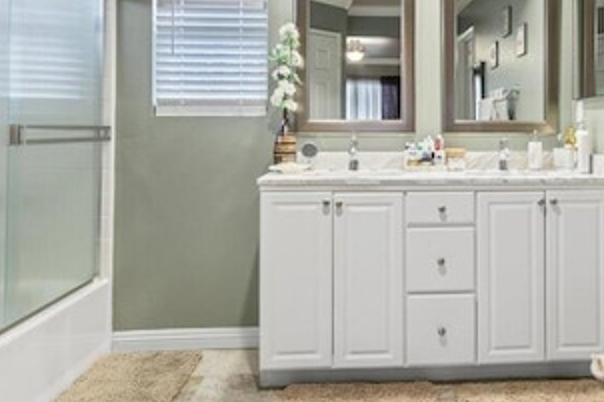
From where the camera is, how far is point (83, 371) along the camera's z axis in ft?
9.76

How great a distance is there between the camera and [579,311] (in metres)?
2.46

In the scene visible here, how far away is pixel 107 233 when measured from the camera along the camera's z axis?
3.20 meters

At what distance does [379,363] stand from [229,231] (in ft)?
3.40

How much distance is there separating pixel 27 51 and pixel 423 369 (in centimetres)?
205

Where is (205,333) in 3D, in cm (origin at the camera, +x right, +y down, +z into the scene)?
(-45, 63, 321)

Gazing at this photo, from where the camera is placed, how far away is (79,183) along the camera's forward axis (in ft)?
9.76

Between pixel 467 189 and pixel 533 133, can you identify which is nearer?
pixel 467 189

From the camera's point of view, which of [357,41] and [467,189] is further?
[357,41]

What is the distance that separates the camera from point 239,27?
3025 millimetres

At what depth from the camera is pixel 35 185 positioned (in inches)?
103

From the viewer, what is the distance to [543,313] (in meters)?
2.47

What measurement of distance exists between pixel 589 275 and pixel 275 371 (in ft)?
4.57

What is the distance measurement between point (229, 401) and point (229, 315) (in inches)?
25.4

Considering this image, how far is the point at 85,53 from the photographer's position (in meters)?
2.93

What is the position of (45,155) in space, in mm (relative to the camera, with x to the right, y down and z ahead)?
(-1022, -209, 2665)

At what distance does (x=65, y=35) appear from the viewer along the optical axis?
2747mm

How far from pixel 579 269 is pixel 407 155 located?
97cm

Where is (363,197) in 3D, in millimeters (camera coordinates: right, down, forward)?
(267, -22, 2497)

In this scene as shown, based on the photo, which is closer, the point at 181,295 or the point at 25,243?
the point at 25,243

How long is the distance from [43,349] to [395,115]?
179cm
